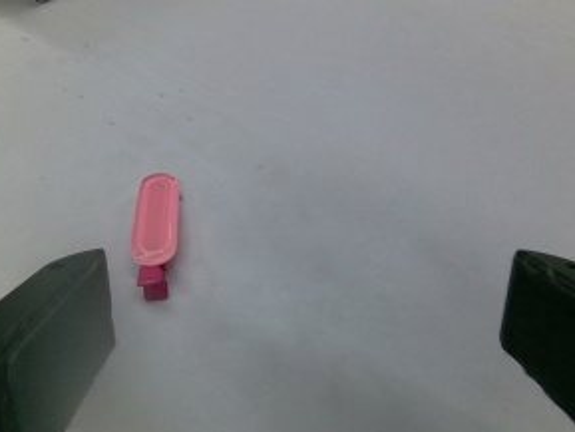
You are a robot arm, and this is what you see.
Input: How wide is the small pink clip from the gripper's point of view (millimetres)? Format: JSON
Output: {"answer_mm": 16}
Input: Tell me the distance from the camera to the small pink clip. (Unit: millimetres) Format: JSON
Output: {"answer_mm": 151}
